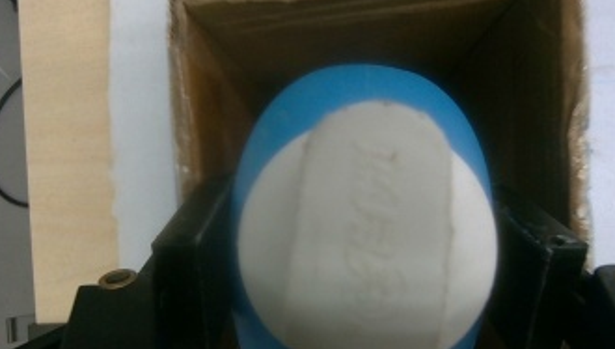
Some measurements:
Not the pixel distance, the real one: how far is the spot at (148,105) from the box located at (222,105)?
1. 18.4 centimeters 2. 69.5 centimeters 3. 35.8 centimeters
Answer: 1
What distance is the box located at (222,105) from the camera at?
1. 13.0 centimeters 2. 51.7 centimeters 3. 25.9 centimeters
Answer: 1
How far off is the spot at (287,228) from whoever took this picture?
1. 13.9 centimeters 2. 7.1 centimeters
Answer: 2
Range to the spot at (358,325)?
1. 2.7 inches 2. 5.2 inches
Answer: 1
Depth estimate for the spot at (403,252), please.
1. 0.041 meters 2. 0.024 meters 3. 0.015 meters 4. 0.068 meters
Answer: 4
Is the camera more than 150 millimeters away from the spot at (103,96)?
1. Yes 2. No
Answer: 1
